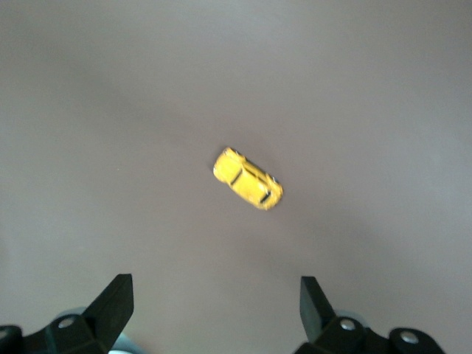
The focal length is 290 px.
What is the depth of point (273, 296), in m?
0.47
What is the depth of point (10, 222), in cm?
52.8
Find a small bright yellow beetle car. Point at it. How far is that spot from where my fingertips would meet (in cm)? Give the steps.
Where the fingertips would meet: pixel (219, 282), depth: about 16.4 cm
Small bright yellow beetle car: pixel (233, 169), depth: about 40.2 cm
Forward = object depth - fingertip depth = 40.2 - 16.4 = 23.8 cm
Right of the fingertips: about 0.5 cm
Down from the fingertips: about -7.1 cm
Straight-line distance = sqrt(forward^2 + right^2 + down^2) = sqrt(23.8^2 + 0.5^2 + (-7.1)^2) = 24.8 cm
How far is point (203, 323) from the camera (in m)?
0.51
